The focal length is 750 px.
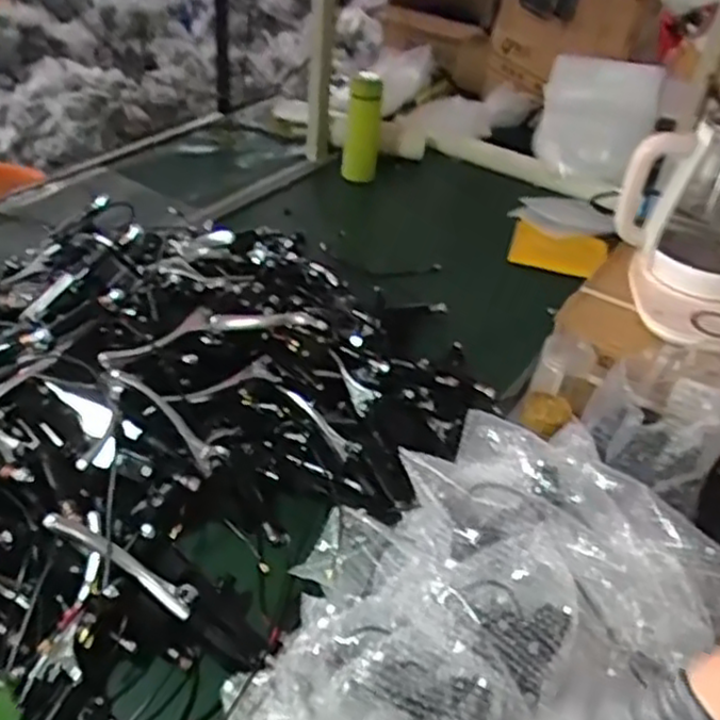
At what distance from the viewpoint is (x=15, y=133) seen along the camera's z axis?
244.7 centimetres

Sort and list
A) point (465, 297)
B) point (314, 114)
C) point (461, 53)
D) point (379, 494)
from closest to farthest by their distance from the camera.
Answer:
point (379, 494) → point (465, 297) → point (314, 114) → point (461, 53)

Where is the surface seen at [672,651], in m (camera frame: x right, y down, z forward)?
(0.255, 0.237, 0.609)

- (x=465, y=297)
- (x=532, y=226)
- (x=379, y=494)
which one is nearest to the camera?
(x=379, y=494)

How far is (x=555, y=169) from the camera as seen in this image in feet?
5.177

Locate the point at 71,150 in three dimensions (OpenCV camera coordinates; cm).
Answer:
(-91.0, -66.1, 236.1)

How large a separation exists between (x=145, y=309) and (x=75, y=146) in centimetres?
176.4

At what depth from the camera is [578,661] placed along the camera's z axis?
1.943 ft

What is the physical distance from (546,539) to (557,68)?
122.7 cm

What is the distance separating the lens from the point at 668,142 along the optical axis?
0.859m

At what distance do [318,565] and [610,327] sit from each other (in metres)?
0.449

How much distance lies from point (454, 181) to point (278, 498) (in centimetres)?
103.9

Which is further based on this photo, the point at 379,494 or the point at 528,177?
the point at 528,177

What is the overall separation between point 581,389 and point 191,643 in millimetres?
536

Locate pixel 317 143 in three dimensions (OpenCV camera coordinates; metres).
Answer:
(-0.087, -0.447, 1.542)

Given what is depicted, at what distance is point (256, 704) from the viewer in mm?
587

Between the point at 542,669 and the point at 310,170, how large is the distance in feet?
3.915

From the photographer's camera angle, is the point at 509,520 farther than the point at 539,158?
No

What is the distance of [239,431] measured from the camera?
0.837 metres

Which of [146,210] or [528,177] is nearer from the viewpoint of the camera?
[146,210]

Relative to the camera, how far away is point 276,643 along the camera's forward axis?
680mm

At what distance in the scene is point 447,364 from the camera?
1036mm

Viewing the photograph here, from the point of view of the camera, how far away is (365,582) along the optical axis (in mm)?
684
